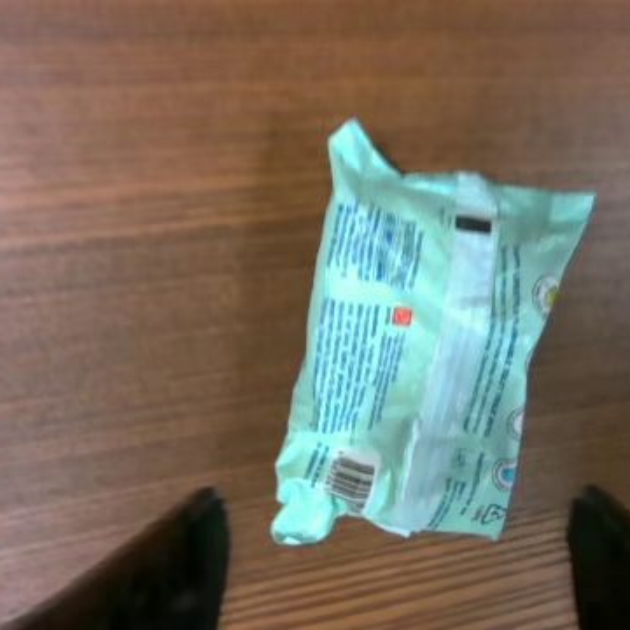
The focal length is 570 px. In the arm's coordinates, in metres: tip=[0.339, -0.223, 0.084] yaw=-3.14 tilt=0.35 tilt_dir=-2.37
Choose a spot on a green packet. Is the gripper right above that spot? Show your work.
Green packet: at (413, 247)
Where the gripper would land: (323, 358)
Gap right in the image ≈ 0.018 m
Gap up in the image ≈ 0.040 m
Image right, in the arm's axes = (cos(yaw), sin(yaw)) = (cos(-3.14), sin(-3.14)) = (-1.000, -0.002)
Image up, in the arm's axes = (-sin(yaw), cos(yaw)) = (0.002, -1.000)
Move = gap right × image right + gap up × image up = 0.018 × (-1.000, -0.002) + 0.040 × (0.002, -1.000) = (-0.018, -0.040) m
Goal = tip + move = (0.339, -0.223) + (-0.018, -0.040) = (0.321, -0.263) m
Length of the move = √((-0.018)² + (-0.040)²) = 0.044 m
Lined up (within 0.02 m)? 0.044 ≥ 0.02, so no
